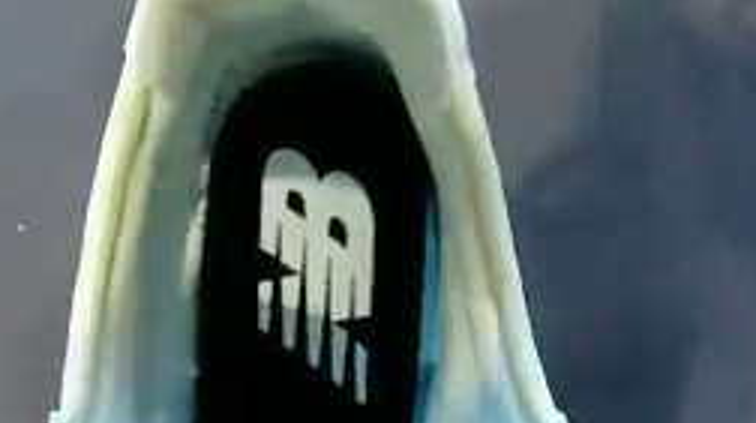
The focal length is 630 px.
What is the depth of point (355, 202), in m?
0.14
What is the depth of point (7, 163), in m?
0.18
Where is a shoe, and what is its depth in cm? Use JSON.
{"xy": [301, 334], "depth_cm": 14.6}
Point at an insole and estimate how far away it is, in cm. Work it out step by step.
Pixel: (316, 175)
Edges: (196, 406), (415, 399)
Apparent size = √((415 - 196)² + (406 - 399)²) = 219 px
True size ≈ 5.2 cm
Distance from the camera = focal length · true size / apparent size = 630 · 5.2 / 219 = 15.0 cm
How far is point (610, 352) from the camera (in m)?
0.20
